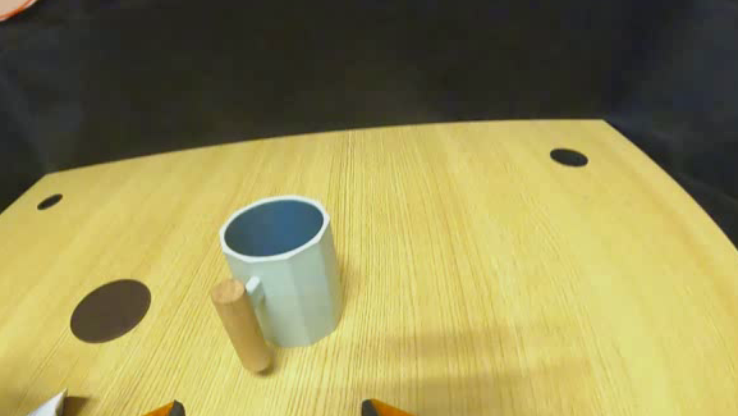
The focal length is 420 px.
- the cup @ (283, 269) observed depth (cm): 24.7
- range to the coaster @ (110, 310) (cm): 32.4
- range the cup @ (283, 269) to pixel (175, 280) (cm): 18.0
- depth separation the wooden handle @ (243, 325) to pixel (518, 28) (cm): 25.4
- camera-to-wooden desktop @ (532, 339) distance (cm): 27.3
- pixel (175, 280) depth value (cm): 36.2
- the coaster @ (110, 310) ↔ the wooden desktop @ (532, 339) distance (cm): 37.4
- viewer distance to pixel (124, 389) (cm): 24.5
